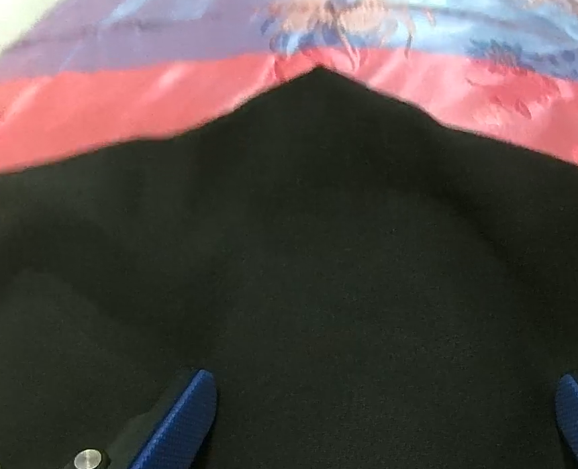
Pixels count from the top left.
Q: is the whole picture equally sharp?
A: no, the background at the top looks softer and blurrier than the middle.
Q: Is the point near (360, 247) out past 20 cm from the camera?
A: No.
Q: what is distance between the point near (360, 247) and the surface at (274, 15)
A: 22.6 cm.
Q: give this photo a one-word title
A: fabric
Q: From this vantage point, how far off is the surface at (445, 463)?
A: 7.5 cm.
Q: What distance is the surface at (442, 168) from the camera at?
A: 11.5 cm.
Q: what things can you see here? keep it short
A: dark fabric, patterned shiny cloth, blue gripper tips
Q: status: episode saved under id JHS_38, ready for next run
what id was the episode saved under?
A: JHS_38
